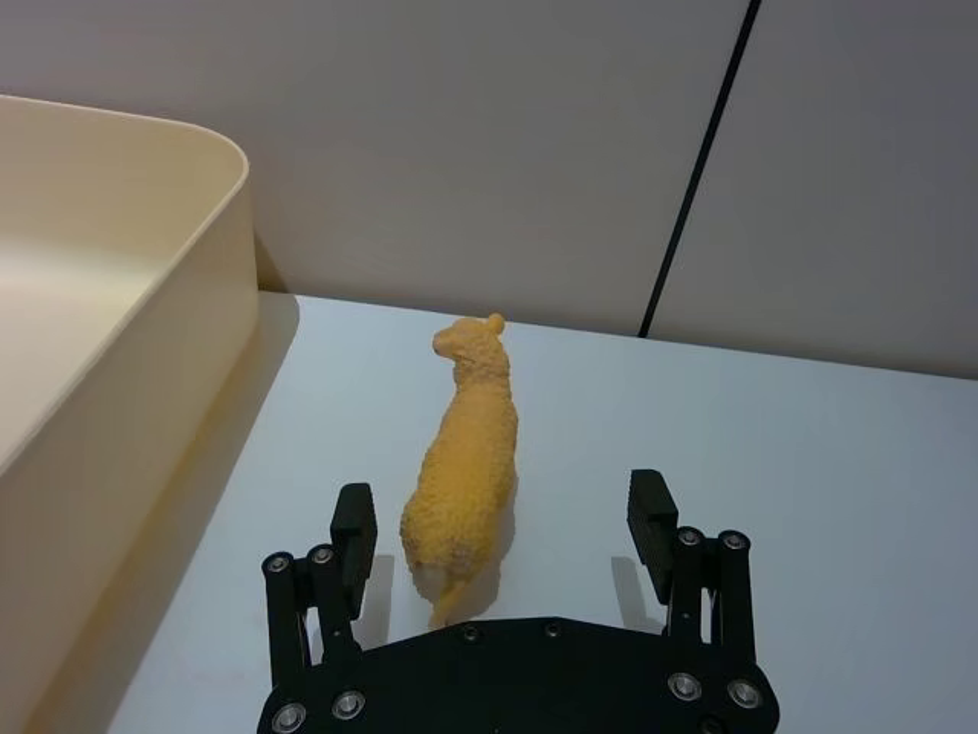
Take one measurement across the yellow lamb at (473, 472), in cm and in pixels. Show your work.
Real size ≈ 2.8 cm
Edge pixels: (420, 466), (515, 478)
Size in the image = sqrt((515 - 420)^2 + (478 - 466)^2) = 96 px
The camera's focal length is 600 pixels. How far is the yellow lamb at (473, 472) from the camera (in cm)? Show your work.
Distance = focal length * real size / size in the image = 600 * 2.8 / 96 = 17.5 cm
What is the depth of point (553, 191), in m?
0.266
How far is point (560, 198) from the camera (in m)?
0.268
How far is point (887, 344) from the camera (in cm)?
30.8
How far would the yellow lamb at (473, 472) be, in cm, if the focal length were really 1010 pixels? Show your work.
Distance = focal length * real size / size in the image = 1010 * 2.8 / 96 = 29.5 cm
